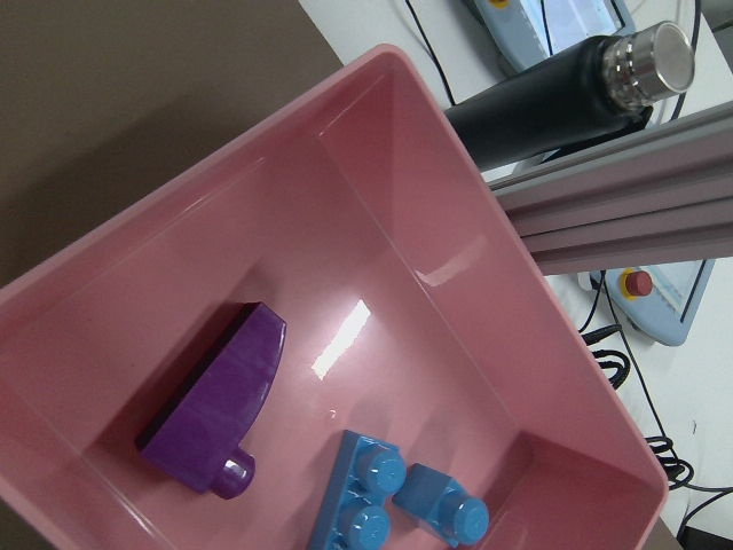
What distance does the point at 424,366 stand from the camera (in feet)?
1.225

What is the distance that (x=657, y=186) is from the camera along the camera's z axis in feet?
0.788

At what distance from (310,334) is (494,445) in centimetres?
17.1

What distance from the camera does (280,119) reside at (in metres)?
0.226

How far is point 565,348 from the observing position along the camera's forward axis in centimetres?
31.7

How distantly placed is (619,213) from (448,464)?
21.1 centimetres

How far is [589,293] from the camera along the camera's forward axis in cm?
63.0

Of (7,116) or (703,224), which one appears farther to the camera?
(7,116)

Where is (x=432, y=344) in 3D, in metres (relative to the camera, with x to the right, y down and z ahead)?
(0.046, 0.047, 0.378)

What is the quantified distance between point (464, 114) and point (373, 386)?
27.8cm

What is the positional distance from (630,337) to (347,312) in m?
0.465

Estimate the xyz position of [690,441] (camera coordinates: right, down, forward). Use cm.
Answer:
(43.0, 21.8, 70.7)

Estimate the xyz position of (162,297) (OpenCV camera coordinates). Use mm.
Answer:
(-112, 11, 292)

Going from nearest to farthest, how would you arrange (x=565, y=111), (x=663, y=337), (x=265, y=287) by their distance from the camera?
(x=265, y=287), (x=565, y=111), (x=663, y=337)

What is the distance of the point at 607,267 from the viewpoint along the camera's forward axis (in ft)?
0.959

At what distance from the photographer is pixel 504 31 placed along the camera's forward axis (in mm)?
553

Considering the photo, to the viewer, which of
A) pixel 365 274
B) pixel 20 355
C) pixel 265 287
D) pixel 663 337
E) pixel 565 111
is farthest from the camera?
pixel 663 337

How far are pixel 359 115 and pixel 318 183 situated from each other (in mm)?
56

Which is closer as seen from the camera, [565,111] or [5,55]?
[5,55]

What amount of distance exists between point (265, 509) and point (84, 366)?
131 millimetres

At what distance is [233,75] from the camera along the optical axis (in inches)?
12.83

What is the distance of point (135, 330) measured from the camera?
285 mm
